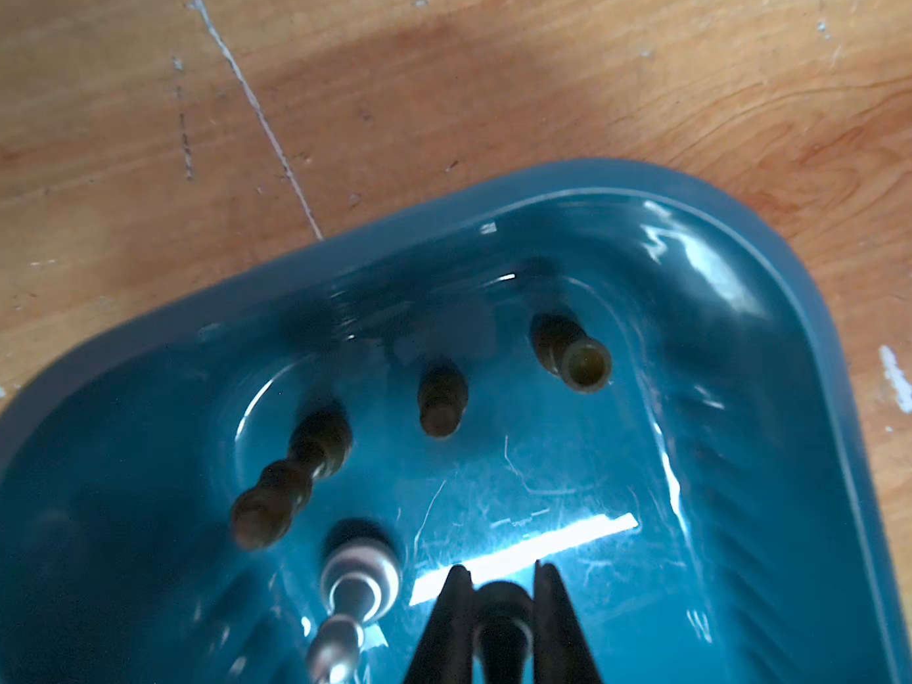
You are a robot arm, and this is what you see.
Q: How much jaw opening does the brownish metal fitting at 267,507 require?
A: ~1.2 cm
